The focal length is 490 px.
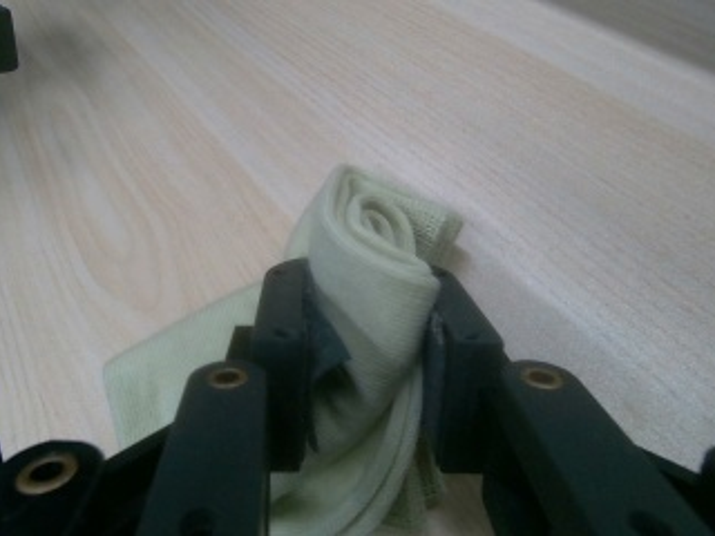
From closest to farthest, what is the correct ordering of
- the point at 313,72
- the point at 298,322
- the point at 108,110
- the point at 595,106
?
1. the point at 298,322
2. the point at 595,106
3. the point at 313,72
4. the point at 108,110

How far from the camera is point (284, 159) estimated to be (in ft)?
0.488

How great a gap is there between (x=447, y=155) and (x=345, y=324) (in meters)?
0.069

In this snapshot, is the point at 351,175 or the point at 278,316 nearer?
the point at 278,316

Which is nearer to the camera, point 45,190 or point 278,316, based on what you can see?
point 278,316

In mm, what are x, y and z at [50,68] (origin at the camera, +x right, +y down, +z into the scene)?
(-141, -92, 209)

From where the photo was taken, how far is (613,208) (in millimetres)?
115

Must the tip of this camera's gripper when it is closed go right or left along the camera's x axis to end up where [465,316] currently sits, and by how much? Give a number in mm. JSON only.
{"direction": "right", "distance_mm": 20}

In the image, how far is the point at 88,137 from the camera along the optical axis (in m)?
0.181

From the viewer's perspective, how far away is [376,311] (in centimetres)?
8.2

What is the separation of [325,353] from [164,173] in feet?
0.372

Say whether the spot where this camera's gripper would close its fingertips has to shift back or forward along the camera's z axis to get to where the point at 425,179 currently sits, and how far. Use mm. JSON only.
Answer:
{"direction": "forward", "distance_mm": 19}

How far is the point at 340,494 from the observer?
0.081 m

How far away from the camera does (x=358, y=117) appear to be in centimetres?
14.7

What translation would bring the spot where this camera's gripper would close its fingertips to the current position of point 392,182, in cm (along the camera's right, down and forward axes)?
(1.2, -3.2, 2.2)

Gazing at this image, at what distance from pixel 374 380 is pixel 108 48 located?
20.1 centimetres

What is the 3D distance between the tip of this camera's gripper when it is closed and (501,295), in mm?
35

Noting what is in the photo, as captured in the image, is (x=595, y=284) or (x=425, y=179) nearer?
(x=595, y=284)

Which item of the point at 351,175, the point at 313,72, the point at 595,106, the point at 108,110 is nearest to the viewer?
the point at 351,175

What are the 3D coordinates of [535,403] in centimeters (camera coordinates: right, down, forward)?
(2.3, 1.8, 6.5)

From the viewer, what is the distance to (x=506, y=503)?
2.70 inches

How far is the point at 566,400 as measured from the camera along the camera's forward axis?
2.60 inches

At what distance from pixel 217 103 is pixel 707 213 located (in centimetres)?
14.4

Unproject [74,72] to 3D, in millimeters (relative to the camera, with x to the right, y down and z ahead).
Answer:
(-125, -86, 202)

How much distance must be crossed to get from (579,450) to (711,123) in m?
0.096

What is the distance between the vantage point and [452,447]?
76 millimetres

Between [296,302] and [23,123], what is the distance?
0.634 ft
